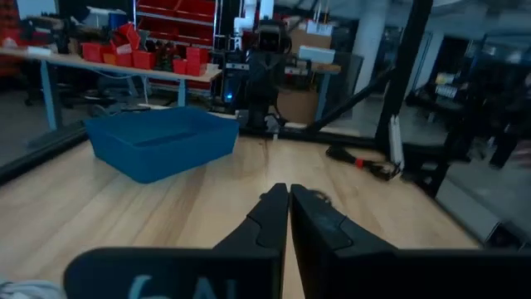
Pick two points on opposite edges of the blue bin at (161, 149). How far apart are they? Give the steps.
True size ≈ 27.8 cm
Edges: (95, 153), (236, 137)
Size in pixels = √((236 − 95)² + (153 − 137)²) = 142 px
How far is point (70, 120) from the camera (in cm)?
309.3
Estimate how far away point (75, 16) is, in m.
4.231
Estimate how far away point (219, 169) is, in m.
0.541
